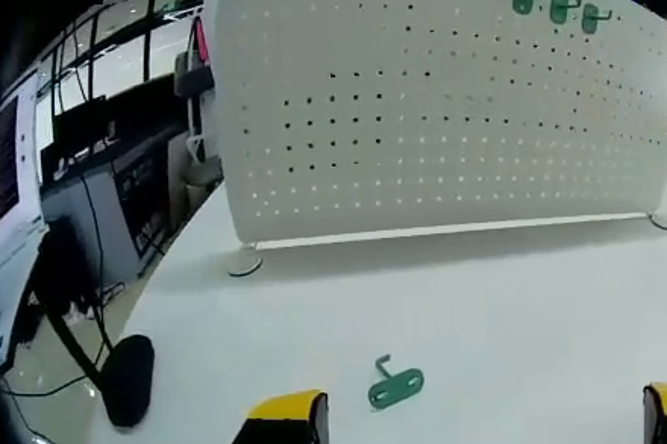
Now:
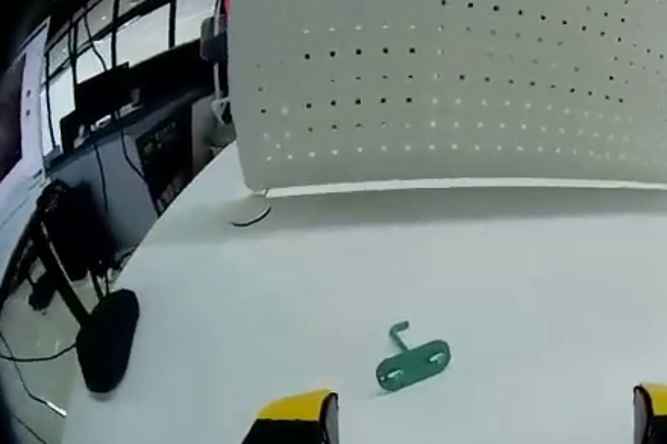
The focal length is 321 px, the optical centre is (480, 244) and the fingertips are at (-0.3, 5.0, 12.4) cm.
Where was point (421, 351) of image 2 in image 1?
[401, 377]
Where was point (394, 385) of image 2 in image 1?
[382, 404]
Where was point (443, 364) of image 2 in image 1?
[418, 387]
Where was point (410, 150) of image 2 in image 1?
[381, 205]
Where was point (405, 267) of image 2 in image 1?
[384, 309]
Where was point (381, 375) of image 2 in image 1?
[371, 396]
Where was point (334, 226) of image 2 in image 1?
[320, 275]
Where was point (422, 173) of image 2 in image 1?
[395, 224]
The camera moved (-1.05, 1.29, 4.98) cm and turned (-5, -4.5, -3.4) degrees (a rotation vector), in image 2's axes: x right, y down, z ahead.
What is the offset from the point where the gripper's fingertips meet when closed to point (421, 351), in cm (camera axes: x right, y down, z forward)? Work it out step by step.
Same point in image 1: (401, 377)
Lens distortion: too large to triangulate
Estimated depth ≈ 16.5 cm
Right of the camera ≈ -3.2 cm
Down from the camera ≈ 5.8 cm
Offset = (right, down, depth) - fingertips = (-3.2, 5.8, 16.5) - (-0.3, 5.0, 12.4) = (-2.9, 0.8, 4.1) cm
Would the fingertips close on that exact spot? no
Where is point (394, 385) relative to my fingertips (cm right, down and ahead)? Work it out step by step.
Same point in image 1: (382, 404)
Lens distortion: too large to triangulate
Estimated depth ≈ 15.9 cm
Right of the camera ≈ -4.7 cm
Down from the camera ≈ 7.7 cm
Offset = (right, down, depth) - fingertips = (-4.7, 7.7, 15.9) - (-0.3, 5.0, 12.4) = (-4.4, 2.7, 3.5) cm
Would the fingertips close on that exact spot? no
